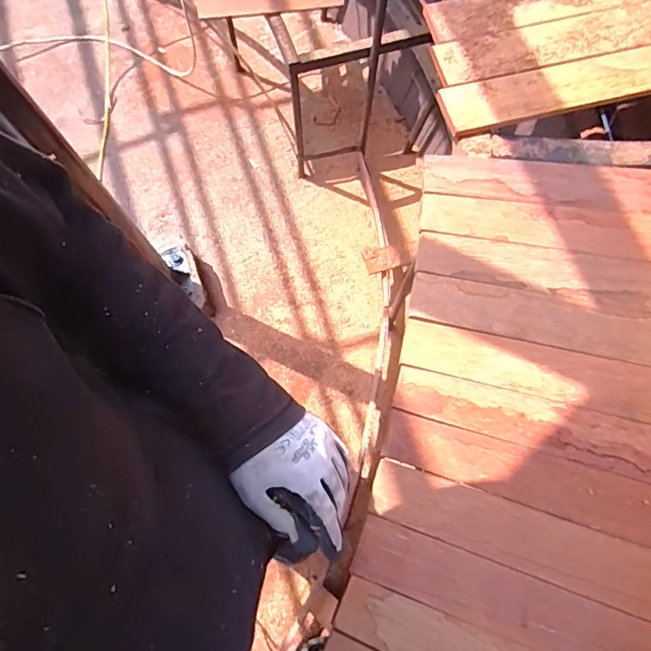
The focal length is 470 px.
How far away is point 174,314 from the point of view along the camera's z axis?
38.1cm

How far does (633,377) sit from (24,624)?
54.3cm

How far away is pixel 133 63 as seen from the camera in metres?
1.613

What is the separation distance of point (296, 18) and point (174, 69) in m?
0.458

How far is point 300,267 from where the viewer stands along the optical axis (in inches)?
55.92

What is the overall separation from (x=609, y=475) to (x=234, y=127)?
146.2 centimetres

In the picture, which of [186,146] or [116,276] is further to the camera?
[186,146]

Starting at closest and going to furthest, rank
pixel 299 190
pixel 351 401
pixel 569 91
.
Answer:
pixel 569 91
pixel 351 401
pixel 299 190

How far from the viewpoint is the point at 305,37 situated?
1.690 metres

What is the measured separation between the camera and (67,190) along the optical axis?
0.329 m

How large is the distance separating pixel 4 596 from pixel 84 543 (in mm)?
31

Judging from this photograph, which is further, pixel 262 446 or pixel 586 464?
pixel 586 464

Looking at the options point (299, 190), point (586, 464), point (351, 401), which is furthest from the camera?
point (299, 190)

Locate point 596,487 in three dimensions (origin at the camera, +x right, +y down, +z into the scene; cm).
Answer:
(26.3, 15.7, 45.8)

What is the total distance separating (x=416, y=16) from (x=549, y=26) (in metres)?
0.928

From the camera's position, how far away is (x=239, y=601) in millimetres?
329

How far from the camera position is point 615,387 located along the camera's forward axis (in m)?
0.489

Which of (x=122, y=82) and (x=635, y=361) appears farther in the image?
(x=122, y=82)

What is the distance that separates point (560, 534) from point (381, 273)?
956mm

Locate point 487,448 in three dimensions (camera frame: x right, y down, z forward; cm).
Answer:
(16.1, 12.3, 46.8)

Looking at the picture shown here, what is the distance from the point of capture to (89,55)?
5.362ft

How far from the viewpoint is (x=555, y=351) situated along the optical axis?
49.8 cm

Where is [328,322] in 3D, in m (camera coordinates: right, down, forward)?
(0.010, -0.010, 1.373)
